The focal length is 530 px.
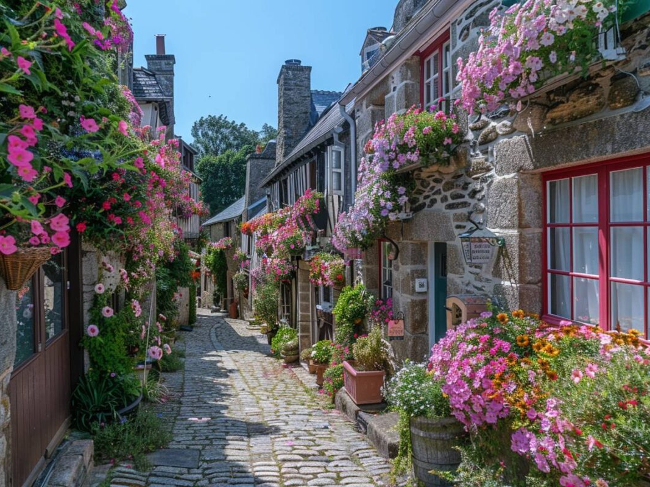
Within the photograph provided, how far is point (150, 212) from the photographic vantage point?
17.1 ft

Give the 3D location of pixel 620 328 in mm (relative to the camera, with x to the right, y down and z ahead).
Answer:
(1655, 476, 2970)

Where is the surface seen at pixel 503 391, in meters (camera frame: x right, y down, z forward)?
(1.02, 0.85, 3.03)

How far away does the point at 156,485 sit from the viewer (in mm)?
4038

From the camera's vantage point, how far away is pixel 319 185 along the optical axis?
10.2 meters

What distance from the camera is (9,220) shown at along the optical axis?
2.59m

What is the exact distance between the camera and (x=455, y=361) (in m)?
3.48

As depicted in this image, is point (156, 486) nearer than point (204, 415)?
Yes

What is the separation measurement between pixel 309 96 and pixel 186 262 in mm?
5886

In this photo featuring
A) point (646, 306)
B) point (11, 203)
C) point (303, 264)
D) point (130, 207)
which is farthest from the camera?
point (303, 264)

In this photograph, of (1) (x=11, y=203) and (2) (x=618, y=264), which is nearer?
(1) (x=11, y=203)

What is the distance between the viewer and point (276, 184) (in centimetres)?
1521

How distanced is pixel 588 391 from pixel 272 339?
11.0 meters

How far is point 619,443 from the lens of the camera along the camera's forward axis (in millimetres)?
2079

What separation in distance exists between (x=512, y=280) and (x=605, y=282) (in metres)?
0.71

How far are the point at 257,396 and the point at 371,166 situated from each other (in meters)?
4.03

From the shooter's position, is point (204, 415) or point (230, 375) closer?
point (204, 415)

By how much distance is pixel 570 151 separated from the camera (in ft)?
10.3

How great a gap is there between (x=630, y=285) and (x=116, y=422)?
4302mm

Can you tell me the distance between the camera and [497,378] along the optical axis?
3092mm

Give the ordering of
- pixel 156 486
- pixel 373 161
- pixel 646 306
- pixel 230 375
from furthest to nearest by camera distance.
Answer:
1. pixel 230 375
2. pixel 373 161
3. pixel 156 486
4. pixel 646 306

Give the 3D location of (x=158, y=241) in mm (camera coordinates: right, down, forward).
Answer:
(-2336, -30, 7389)

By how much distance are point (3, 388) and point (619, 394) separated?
294cm
